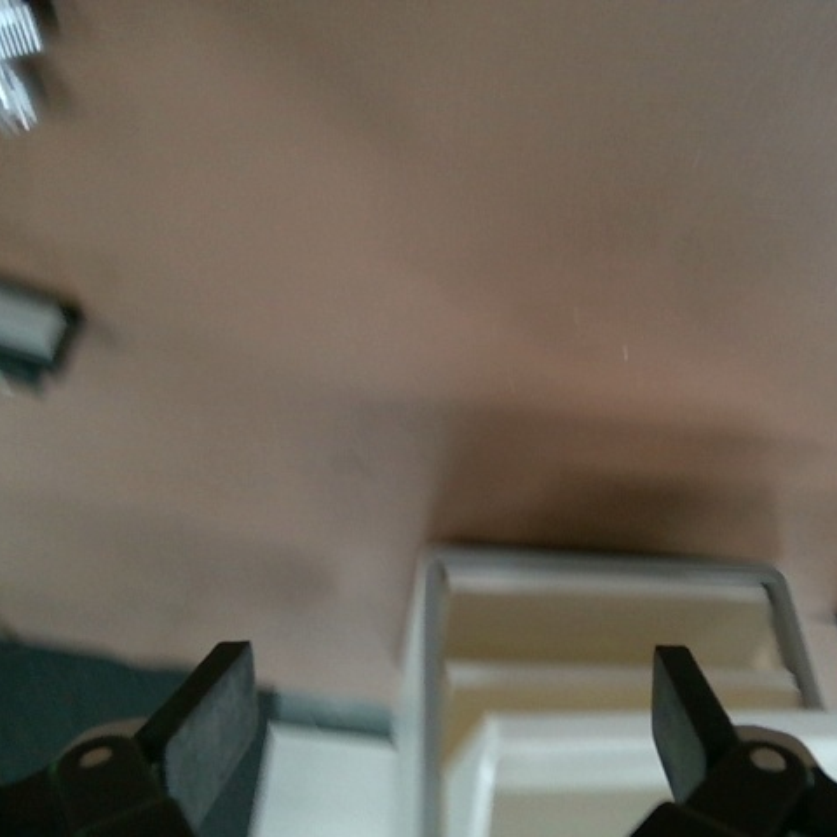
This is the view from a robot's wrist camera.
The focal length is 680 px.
**Question:** How far are the fingers' ends from the drawer near (597, 604)?
A) 0.375 meters
B) 0.211 meters
**Answer:** A

